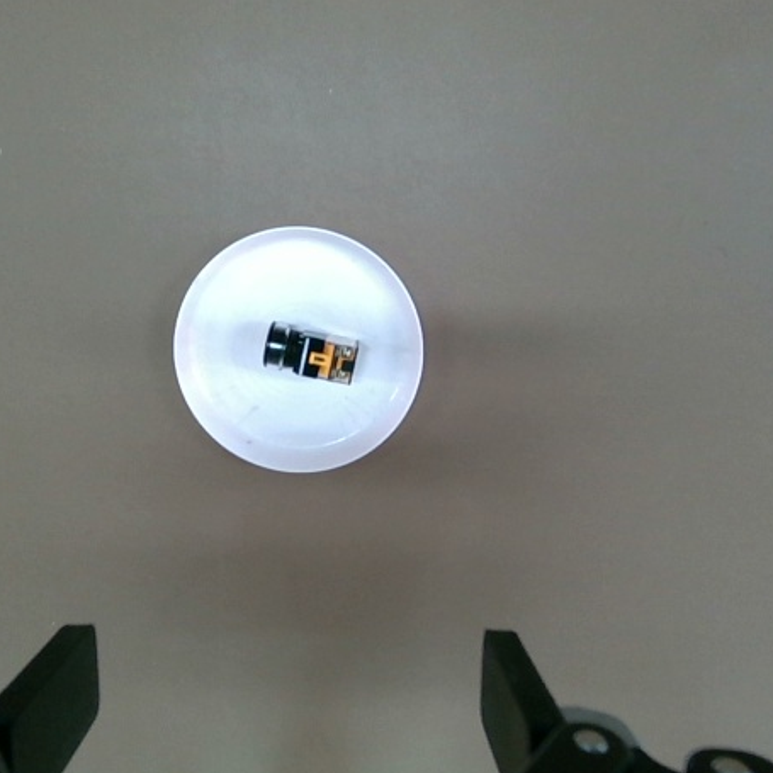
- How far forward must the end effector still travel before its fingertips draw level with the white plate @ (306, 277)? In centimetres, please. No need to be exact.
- 34 cm
